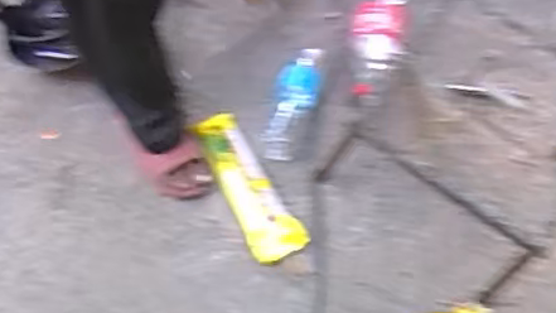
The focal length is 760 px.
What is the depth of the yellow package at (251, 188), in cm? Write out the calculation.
Opposite edges: (210, 116), (288, 258)
Physical size ≈ 31.9 cm
Size in pixels = √((288 − 210)² + (258 − 116)²) = 162 px
Depth = focal length × physical size ÷ size in pixels = 760 × 31.9 ÷ 162 = 149.7 cm
